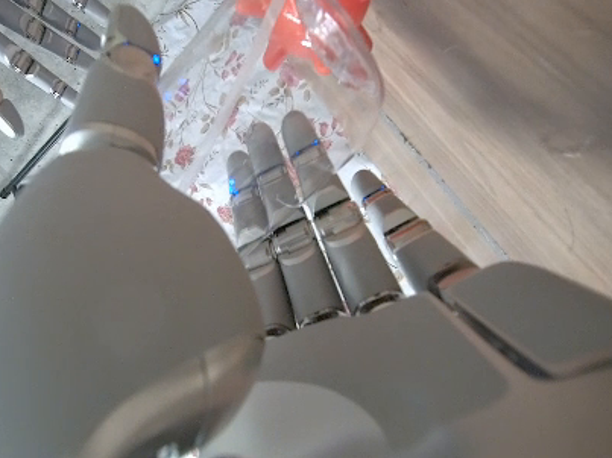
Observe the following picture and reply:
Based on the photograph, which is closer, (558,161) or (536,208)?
(558,161)

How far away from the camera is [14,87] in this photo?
0.72 meters

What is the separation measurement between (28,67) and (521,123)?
344mm

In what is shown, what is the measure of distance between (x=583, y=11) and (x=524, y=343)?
0.08m

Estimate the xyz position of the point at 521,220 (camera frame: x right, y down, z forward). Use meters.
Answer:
(0.118, -0.004, 0.214)

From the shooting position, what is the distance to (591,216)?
0.500 ft

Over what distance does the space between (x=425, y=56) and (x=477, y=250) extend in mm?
227

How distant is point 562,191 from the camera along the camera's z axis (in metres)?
0.16

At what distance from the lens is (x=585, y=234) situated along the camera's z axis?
165mm

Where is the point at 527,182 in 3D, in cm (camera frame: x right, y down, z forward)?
(10.0, -1.9, 17.8)

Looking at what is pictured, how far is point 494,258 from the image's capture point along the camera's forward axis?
0.32m

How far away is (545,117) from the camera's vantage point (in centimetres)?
13.5

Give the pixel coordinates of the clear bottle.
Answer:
[306, 41]

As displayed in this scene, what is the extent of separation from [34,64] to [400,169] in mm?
384

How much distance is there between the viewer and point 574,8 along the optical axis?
0.318 feet

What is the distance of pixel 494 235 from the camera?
27.7 centimetres

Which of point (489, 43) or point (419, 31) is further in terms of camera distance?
point (419, 31)

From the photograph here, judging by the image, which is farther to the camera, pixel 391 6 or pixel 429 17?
pixel 391 6
